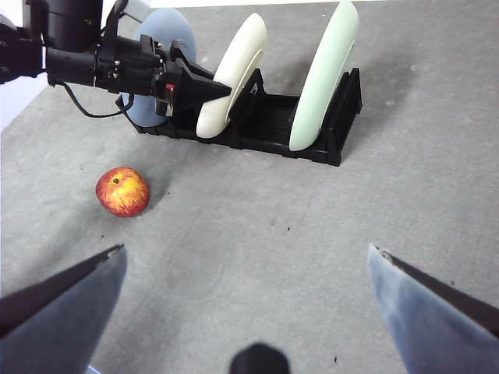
Operator: Give me the depth of the apple.
Robot: 514mm
Operator: Do you know how wide the apple is?
Robot: 67mm
